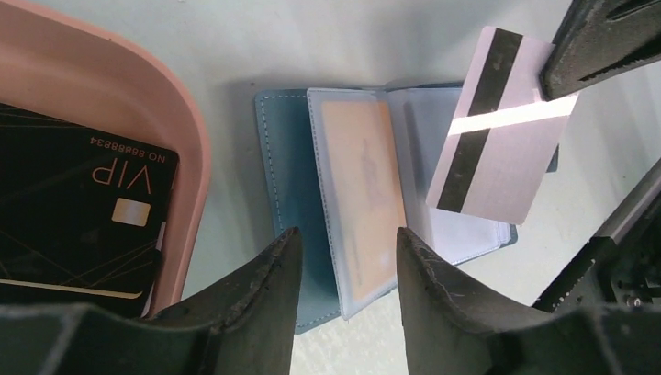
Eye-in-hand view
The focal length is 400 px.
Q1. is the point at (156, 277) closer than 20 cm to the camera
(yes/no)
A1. Yes.

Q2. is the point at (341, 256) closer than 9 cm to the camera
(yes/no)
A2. No.

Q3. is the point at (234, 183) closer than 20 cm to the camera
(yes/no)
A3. Yes.

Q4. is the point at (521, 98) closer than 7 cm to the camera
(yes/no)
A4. No.

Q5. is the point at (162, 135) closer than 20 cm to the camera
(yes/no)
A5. Yes.

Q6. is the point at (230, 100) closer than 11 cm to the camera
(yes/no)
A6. No.

